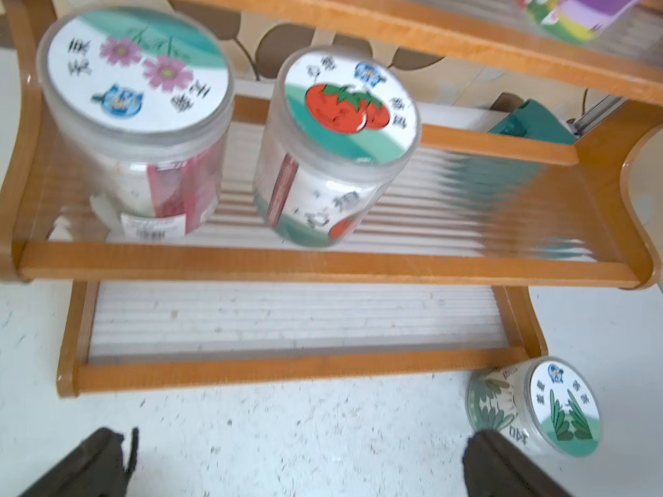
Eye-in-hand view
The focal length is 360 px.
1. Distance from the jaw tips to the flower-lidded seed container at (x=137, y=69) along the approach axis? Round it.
Approx. 12 centimetres.
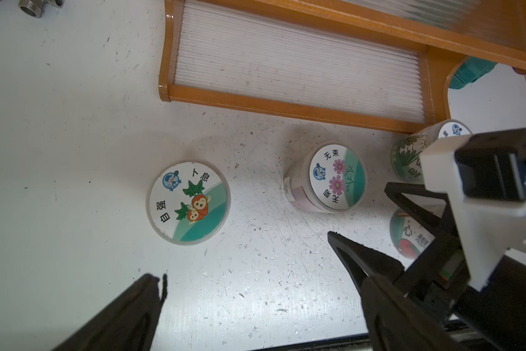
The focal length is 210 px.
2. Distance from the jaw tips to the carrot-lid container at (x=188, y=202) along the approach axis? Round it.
Approx. 12 centimetres.
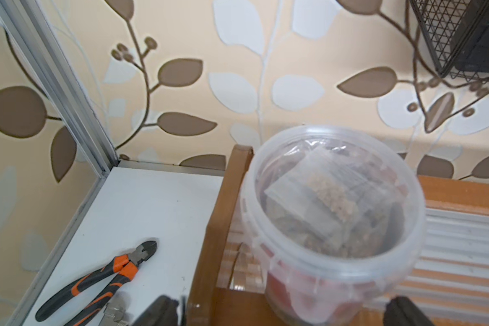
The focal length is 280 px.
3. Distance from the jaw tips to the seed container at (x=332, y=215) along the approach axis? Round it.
Approx. 2 centimetres.
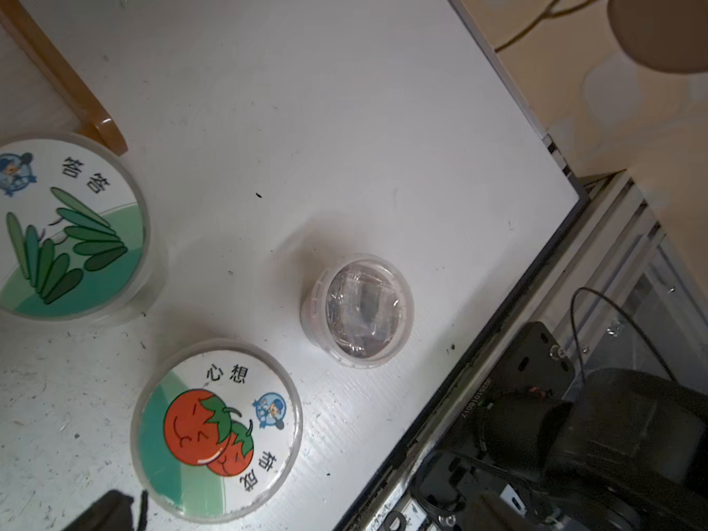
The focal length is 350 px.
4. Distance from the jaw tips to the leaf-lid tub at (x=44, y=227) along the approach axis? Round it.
Approx. 9 centimetres.
